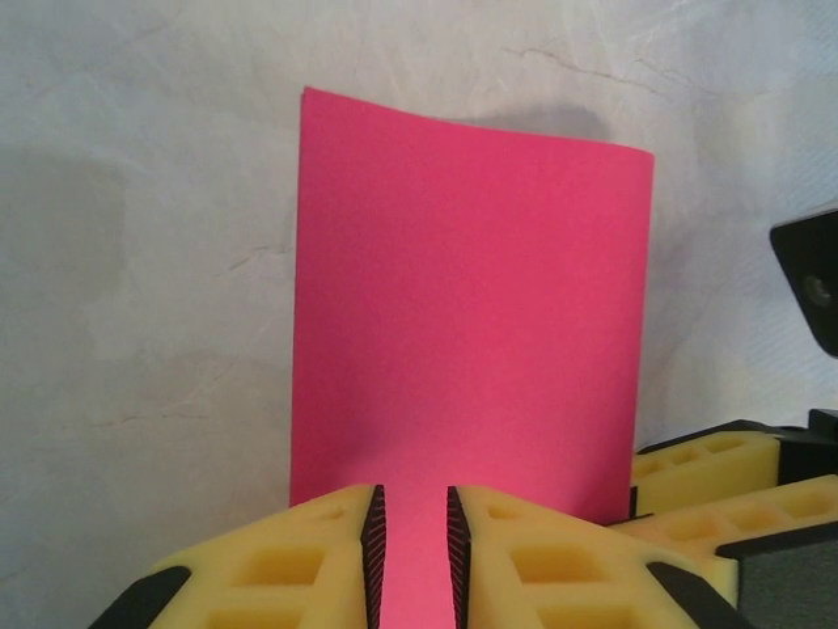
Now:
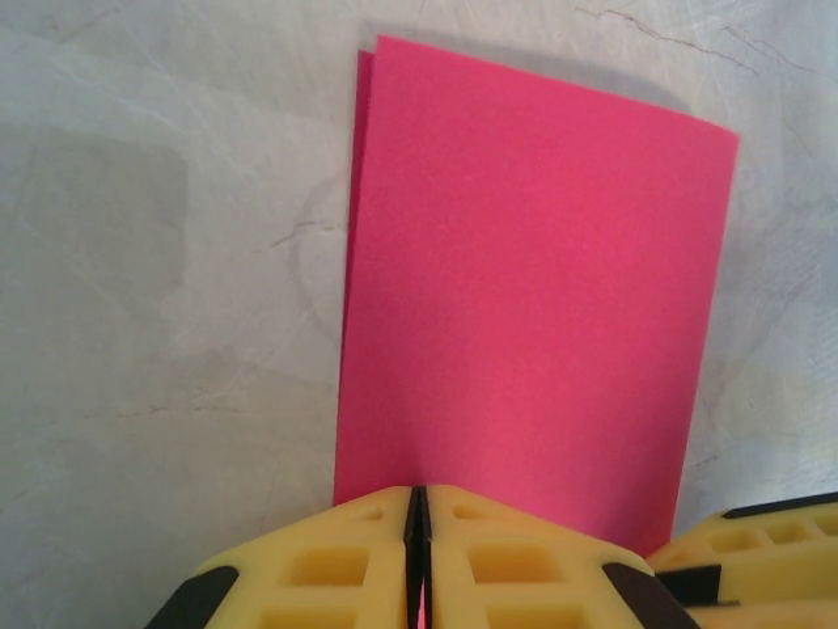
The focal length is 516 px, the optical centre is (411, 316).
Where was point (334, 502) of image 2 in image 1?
[292, 500]
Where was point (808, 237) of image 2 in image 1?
[724, 242]
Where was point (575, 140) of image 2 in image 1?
[504, 165]
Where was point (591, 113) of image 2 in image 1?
[517, 140]
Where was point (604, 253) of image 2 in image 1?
[534, 264]
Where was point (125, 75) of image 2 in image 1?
[93, 124]
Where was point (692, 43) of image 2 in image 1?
[608, 75]
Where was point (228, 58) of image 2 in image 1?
[185, 105]
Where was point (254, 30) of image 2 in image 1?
[208, 80]
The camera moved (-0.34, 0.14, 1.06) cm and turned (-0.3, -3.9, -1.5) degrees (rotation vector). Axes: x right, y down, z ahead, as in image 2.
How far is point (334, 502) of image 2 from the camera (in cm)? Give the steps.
Same point in image 1: (292, 500)
Lens distortion: small
With the camera's turn undone = (292, 500) rotated by (0.3, 3.9, 1.5) degrees = (324, 492)
Shift in x = 324 - 334 = -10 px
Pixels from centre = 324 - 411 = -87 px
Depth = (focal length · move right - pixels from centre · move ahead) / shift = (516 · (-0.34) - (-87) · 1.06) / (-10) = (-175.44 - (-92.22)) / (-10) = -83.22 / (-10) = 8.3 cm
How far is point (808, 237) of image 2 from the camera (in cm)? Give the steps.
Same point in image 1: (724, 242)
Lens distortion: small
With the camera's turn undone = (724, 242) rotated by (0.3, 3.9, 1.5) degrees = (776, 245)
Shift in x = 776 - 808 = -32 px
Pixels from centre = 776 - 411 = 365 px
Depth = (focal length · move right - pixels from centre · move ahead) / shift = (516 · (-0.34) - 365 · 1.06) / (-32) = (-175.44 - 386.9) / (-32) = -562.34 / (-32) = 17.6 cm
